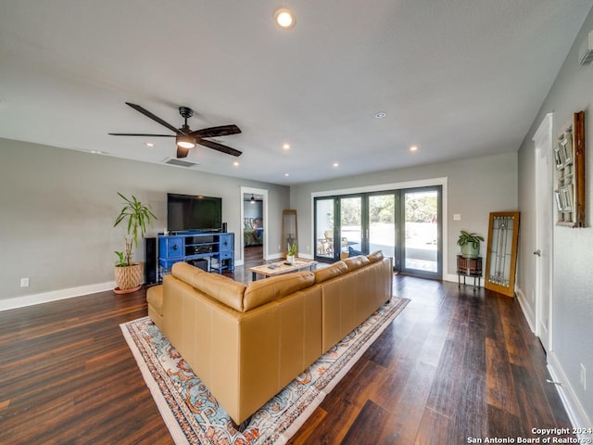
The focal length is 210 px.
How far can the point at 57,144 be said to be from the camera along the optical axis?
341 cm

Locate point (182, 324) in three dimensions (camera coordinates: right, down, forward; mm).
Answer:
(-988, 891, 1836)

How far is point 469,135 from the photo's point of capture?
307cm

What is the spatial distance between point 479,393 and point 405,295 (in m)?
2.13

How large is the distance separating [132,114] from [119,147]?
161 centimetres

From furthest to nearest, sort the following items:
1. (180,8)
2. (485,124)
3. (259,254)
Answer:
1. (259,254)
2. (485,124)
3. (180,8)

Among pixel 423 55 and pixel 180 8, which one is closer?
pixel 180 8

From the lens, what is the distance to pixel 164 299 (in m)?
2.20

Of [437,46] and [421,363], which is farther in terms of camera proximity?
[421,363]

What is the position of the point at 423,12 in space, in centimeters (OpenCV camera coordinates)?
(74, -122, 123)

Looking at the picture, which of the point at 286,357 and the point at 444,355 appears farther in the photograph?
the point at 444,355

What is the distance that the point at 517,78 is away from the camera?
183cm

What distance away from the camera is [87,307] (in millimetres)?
3195

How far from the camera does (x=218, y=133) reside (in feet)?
7.64

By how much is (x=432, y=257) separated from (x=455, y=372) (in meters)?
3.42

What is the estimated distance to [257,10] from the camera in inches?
47.9

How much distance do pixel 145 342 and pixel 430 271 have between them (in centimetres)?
525

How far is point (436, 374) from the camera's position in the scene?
1794 mm

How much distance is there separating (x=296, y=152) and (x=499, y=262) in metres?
4.27

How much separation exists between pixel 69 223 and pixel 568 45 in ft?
21.0

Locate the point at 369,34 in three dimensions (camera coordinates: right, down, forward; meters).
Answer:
(0.48, -1.23, 1.38)

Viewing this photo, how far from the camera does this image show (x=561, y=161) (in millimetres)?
1598

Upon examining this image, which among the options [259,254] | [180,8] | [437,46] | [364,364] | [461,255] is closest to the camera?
[180,8]
